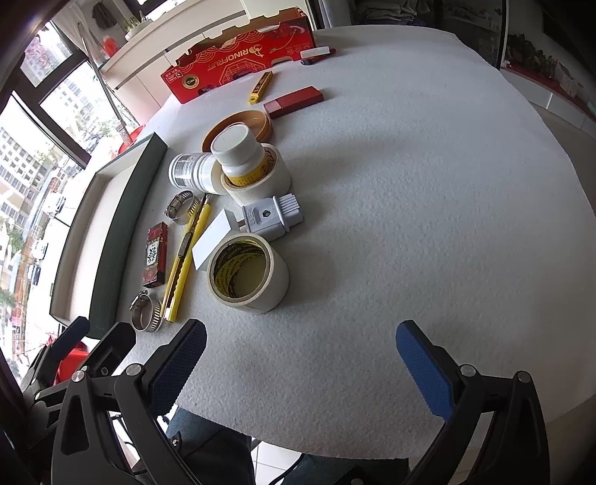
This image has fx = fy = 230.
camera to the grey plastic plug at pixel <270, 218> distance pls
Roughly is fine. 16 cm
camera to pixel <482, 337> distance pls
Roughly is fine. 11 cm
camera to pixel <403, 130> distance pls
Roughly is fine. 18 cm
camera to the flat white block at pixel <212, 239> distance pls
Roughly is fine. 17 cm
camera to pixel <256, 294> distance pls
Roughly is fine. 13 cm
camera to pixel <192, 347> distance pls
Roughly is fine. 9 cm
